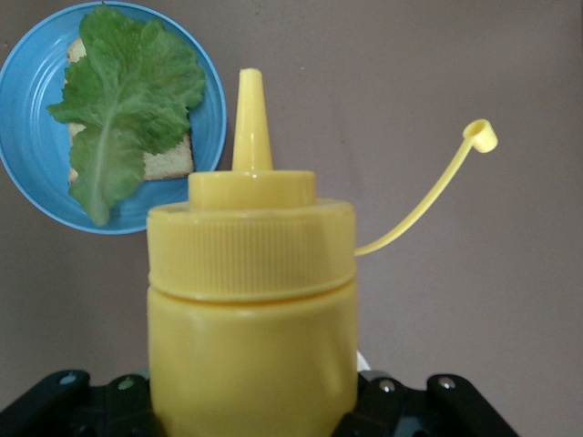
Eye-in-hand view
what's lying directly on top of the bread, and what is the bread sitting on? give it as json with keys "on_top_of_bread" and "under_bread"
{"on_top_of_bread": "lettuce", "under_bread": "blue plate"}

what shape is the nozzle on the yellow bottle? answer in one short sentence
it's a tall, narrow cone that tapers toward the tip.

Which of the bottle near (250,301) and the lettuce near (128,101) is the camera farther from?
the lettuce

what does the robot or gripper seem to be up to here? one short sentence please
it seems to be making a sandwich, holding a yellow squeeze bottle as if to add sauce.

